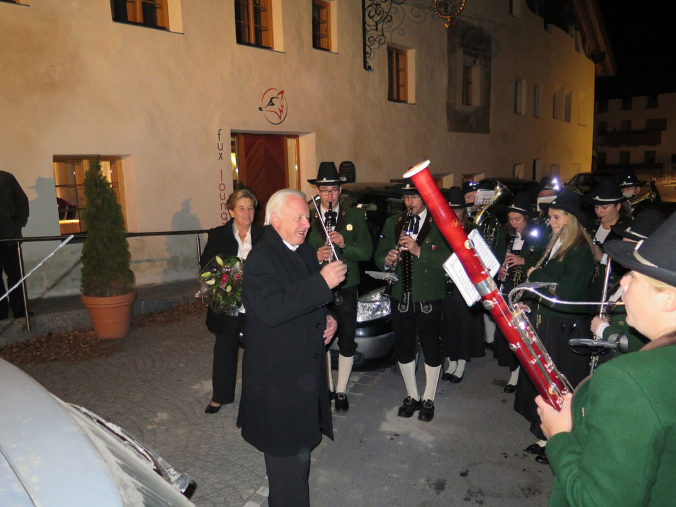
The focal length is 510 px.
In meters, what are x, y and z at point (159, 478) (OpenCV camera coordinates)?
(-0.72, 0.91, 2.03)

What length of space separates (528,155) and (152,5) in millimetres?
16722

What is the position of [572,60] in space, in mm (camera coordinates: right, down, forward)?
(11658, -9605, 25172)

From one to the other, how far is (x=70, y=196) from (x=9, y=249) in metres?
1.89

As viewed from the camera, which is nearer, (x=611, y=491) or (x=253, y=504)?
(x=611, y=491)

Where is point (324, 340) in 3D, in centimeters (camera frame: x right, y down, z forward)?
(-9, 57, 334)

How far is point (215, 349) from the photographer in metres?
4.86

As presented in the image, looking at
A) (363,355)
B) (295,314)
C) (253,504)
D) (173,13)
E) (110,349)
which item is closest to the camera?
(295,314)

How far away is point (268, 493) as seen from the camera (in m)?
3.66

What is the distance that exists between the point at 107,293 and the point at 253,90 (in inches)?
221

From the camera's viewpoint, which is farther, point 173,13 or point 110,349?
point 173,13

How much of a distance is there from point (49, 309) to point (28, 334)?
2.22ft

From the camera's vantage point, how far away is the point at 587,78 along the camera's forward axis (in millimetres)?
27547

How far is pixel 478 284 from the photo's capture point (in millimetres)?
2090

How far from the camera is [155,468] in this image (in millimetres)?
2305

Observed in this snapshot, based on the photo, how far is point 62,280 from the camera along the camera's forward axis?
27.5 feet

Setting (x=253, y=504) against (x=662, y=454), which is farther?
(x=253, y=504)

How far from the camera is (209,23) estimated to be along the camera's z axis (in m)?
9.72

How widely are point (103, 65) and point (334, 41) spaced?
5884 millimetres

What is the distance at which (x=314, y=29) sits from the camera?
39.7 ft

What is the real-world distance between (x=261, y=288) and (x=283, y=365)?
0.48 metres

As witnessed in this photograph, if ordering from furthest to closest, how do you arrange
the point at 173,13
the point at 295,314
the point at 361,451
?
the point at 173,13, the point at 361,451, the point at 295,314

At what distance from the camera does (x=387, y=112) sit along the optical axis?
14016mm
